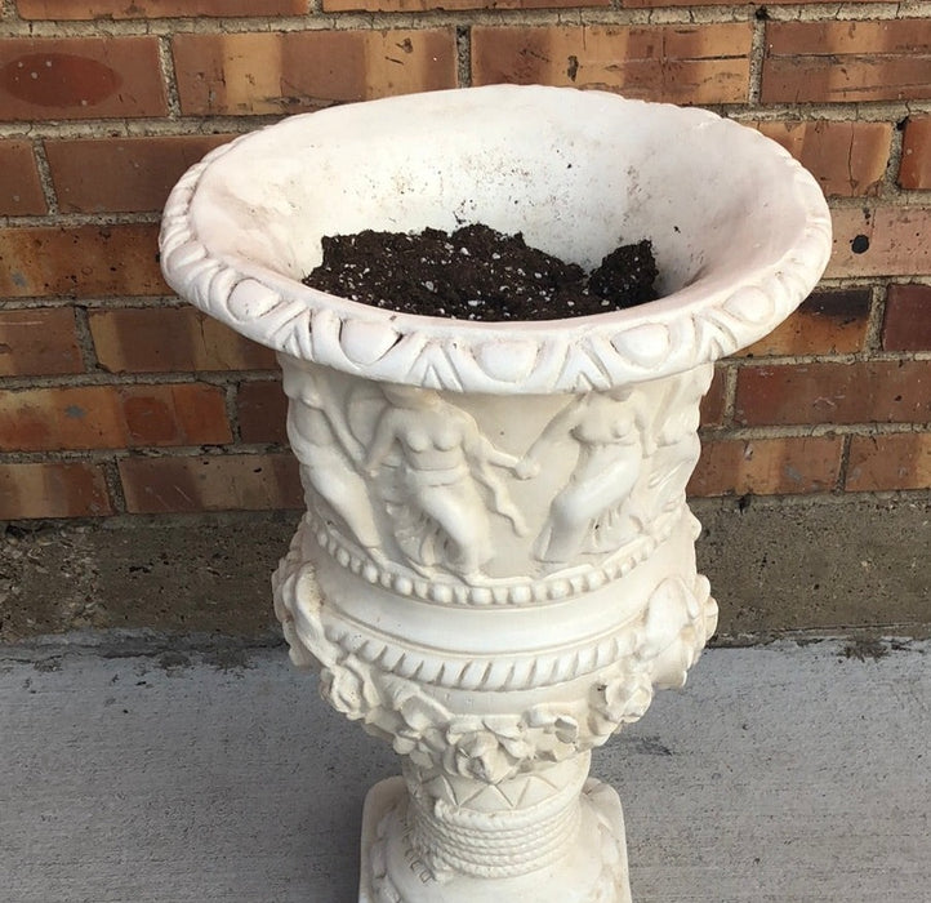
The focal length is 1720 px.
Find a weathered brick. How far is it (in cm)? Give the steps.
Pixel: (307, 67)
Opposite edges: (178, 78), (454, 57)
Size in pixels = √((454 - 178)² + (78 - 57)²) = 277 px
True size ≈ 21.3 cm
Distance from the camera = focal length × true size / size in pixels = 1720 × 21.3 / 277 = 132.3 cm
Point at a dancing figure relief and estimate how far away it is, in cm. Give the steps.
Pixel: (440, 480)
Opposite edges: (399, 385), (479, 573)
Size in pixels = √((479 - 399)² + (573 - 385)²) = 204 px
True size ≈ 12.1 cm
Distance from the camera = focal length × true size / size in pixels = 1720 × 12.1 / 204 = 102.0 cm
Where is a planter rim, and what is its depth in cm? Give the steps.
Pixel: (500, 343)
Opposite edges: (165, 276), (815, 281)
Size in pixels = √((815 - 165)² + (281 - 276)²) = 650 px
True size ≈ 35.2 cm
Distance from the camera = focal length × true size / size in pixels = 1720 × 35.2 / 650 = 93.1 cm
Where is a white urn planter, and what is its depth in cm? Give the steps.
Pixel: (497, 448)
Opposite edges: (484, 899), (509, 87)
Size in pixels = √((509 - 484)² + (899 - 87)²) = 812 px
True size ≈ 51.7 cm
Distance from the camera = focal length × true size / size in pixels = 1720 × 51.7 / 812 = 109.5 cm
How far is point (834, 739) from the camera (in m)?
1.524
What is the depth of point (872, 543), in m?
1.582
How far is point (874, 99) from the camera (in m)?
1.349
